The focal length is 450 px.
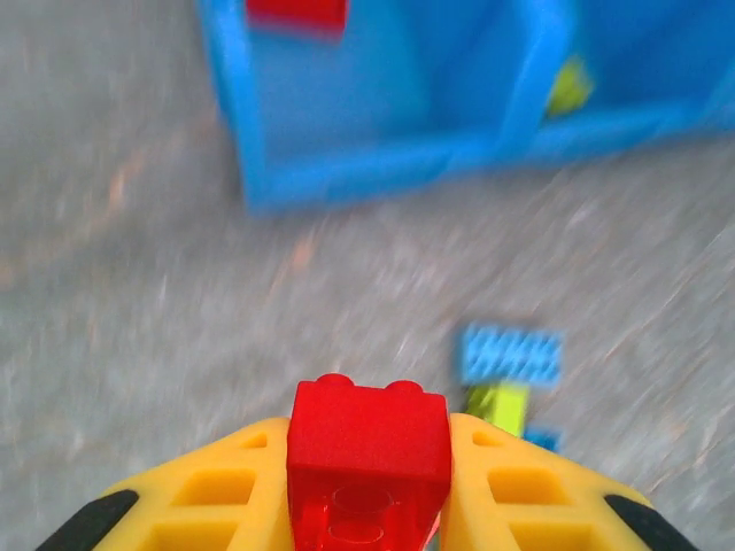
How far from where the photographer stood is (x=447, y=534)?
0.236 feet

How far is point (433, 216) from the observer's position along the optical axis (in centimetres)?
30.3

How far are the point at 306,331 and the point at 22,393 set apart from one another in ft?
0.496

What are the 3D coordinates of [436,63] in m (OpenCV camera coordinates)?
(0.049, -0.139, 0.294)

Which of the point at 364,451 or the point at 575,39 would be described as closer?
the point at 364,451

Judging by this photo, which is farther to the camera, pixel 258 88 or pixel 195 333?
pixel 258 88

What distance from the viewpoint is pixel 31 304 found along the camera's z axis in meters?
0.241

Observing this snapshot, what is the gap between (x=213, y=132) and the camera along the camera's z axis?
281mm

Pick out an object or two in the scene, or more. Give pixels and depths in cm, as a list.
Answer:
- red lego brick (368, 441): 8.3 cm
- blue bin (346, 172): 23.5 cm

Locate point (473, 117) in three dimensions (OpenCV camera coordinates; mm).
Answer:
(67, -95, 268)

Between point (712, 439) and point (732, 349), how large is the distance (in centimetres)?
7.0

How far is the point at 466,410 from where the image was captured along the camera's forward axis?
0.915ft

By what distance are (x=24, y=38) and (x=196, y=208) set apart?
0.468 ft

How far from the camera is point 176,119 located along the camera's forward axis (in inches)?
10.91

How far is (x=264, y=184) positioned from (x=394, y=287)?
0.109 metres

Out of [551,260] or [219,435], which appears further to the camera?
[551,260]

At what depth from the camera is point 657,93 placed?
315mm

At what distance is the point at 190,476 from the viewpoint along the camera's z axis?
0.069 m
